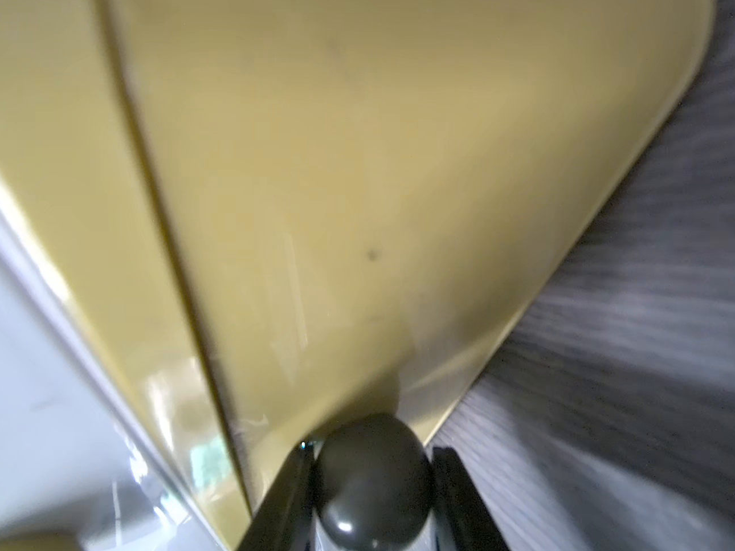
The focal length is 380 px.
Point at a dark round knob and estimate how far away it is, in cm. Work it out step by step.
Pixel: (371, 478)
Endpoints: (315, 486), (431, 486)
Apparent size = 431 - 315 = 116 px
Physical size ≈ 2.5 cm
Distance from the camera = focal length × physical size / apparent size = 380 × 2.5 / 116 = 8.2 cm
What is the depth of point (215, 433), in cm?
7.1
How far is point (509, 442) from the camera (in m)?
0.09
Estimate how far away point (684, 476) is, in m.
0.05
